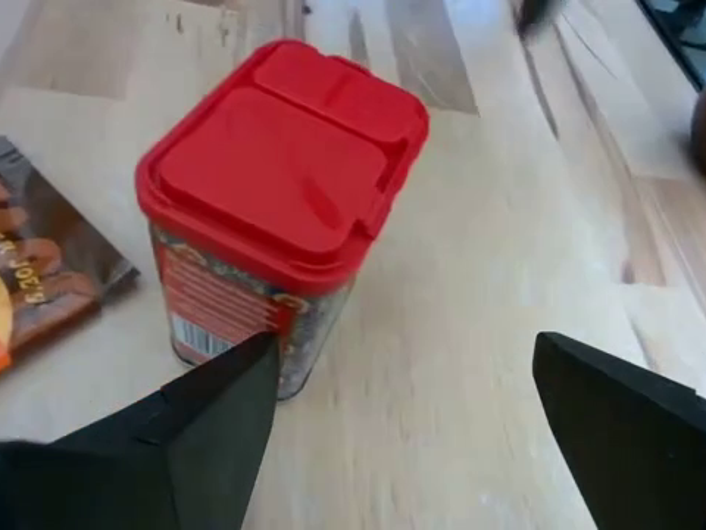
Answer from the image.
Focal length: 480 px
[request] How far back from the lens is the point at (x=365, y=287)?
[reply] 18.4 cm.
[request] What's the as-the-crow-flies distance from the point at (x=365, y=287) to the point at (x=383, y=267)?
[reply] 1.3 cm.
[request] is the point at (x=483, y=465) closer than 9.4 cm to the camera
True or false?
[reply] False.
